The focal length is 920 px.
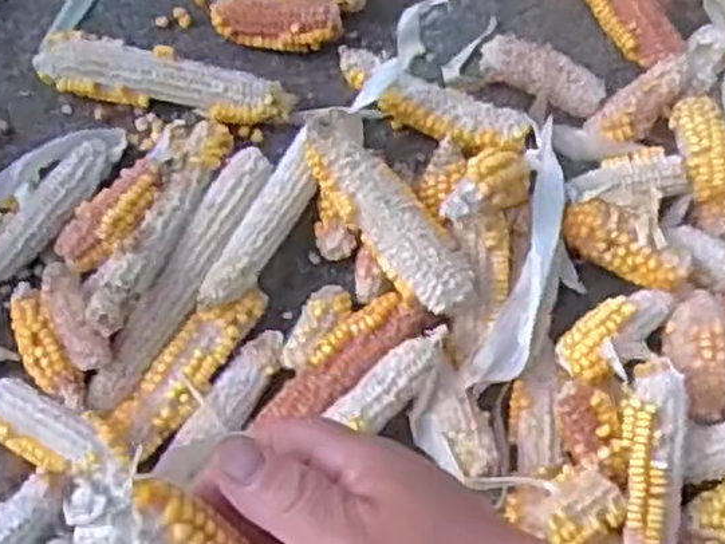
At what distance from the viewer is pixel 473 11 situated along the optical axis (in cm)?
67.4

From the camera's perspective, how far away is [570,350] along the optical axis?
546mm

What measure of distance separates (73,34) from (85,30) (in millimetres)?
34

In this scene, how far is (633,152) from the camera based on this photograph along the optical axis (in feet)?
2.011

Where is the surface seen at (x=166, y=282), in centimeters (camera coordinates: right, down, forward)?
(-12.2, 0.6, 57.3)

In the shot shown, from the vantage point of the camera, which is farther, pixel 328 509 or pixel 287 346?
pixel 287 346

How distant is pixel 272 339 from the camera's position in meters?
0.575

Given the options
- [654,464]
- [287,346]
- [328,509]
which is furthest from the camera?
[287,346]

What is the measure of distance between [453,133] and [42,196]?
0.900 ft

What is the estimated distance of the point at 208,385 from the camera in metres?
0.557

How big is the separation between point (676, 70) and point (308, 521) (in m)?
0.453

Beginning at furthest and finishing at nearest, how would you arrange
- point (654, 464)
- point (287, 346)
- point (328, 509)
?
point (287, 346) > point (654, 464) > point (328, 509)

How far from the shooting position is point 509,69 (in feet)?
2.069

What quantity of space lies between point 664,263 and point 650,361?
0.239 feet

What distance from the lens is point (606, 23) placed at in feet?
2.113

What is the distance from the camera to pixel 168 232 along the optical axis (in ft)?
1.894

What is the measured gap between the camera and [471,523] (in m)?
0.279

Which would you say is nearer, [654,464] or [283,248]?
[654,464]

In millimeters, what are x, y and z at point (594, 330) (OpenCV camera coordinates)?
(138, 35, 546)

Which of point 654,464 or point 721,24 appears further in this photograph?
point 721,24

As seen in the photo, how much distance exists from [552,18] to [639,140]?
122 mm

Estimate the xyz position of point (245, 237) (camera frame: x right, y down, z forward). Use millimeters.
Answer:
(-73, -21, 573)

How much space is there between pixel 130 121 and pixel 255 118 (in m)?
0.093
